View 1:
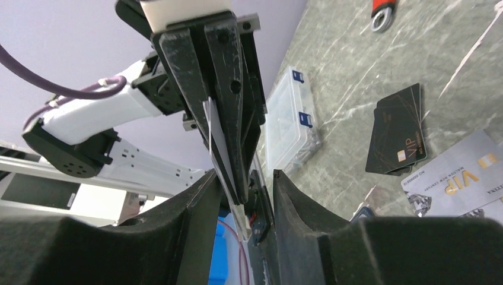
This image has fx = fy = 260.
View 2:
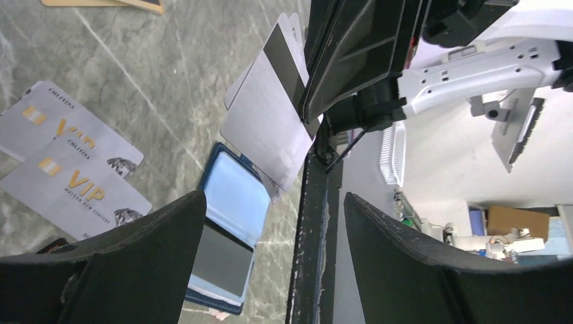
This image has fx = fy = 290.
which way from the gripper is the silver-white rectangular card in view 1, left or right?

right

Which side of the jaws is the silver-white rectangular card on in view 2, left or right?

left

